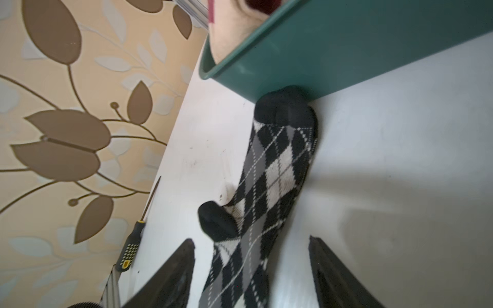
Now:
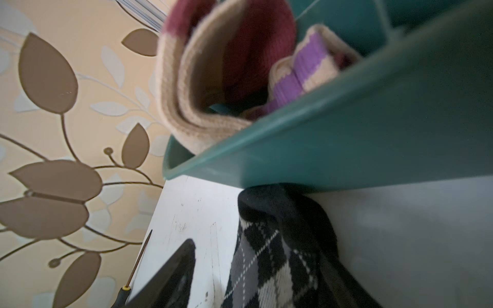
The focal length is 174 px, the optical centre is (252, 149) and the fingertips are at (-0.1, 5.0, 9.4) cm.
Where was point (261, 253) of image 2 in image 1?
[268, 148]
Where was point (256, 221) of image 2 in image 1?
[267, 123]
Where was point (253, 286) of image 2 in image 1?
[261, 169]
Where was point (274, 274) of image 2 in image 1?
[278, 157]
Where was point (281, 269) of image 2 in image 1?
[283, 151]
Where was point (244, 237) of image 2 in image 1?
[257, 137]
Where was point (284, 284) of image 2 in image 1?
[285, 159]
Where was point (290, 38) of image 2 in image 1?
out of view
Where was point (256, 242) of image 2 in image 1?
[266, 140]
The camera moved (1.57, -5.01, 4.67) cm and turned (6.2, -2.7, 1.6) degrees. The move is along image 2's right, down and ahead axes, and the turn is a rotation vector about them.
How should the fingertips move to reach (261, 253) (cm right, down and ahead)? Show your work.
Same point in image 1: (268, 148)
Lens distortion: small
With the camera's turn undone = (268, 148) rotated by (-6.2, 2.7, -1.6) degrees = (277, 166)
Shift in y = 166 - 253 = -87 px
Pixels from centre = 166 - 149 = 17 px
Depth = (focal length · move down - pixels from centre · move ahead) / shift = (174 · (-5.01) - 17 · 4.67) / (-87) = (-871.74 - 79.39) / (-87) = -951.13 / (-87) = 10.9 cm
Right of the camera ≈ 0.5 cm
Down from the camera ≈ 6.1 cm
From the fingertips = (right, down, depth) - fingertips = (0.5, 6.1, 10.9) - (-0.1, 5.0, 9.4) = (0.6, 1.1, 1.5) cm
Is that point where the fingertips would close? maybe
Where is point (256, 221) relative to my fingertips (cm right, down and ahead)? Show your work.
Same point in image 1: (267, 123)
Lens distortion: small
With the camera's turn undone = (267, 123) rotated by (-6.2, 2.7, -1.6) degrees = (275, 141)
Shift in y = 141 - 221 = -80 px
Pixels from centre = 141 - 149 = -8 px
Depth = (focal length · move down - pixels from centre · move ahead) / shift = (174 · (-5.01) - (-8) · 4.67) / (-80) = (-871.74 - (-37.36)) / (-80) = -834.38 / (-80) = 10.4 cm
Right of the camera ≈ 0.2 cm
Down from the camera ≈ 4.1 cm
From the fingertips = (right, down, depth) - fingertips = (0.2, 4.1, 10.4) - (-0.1, 5.0, 9.4) = (0.3, -0.9, 1.0) cm
Is that point where the fingertips would close? maybe
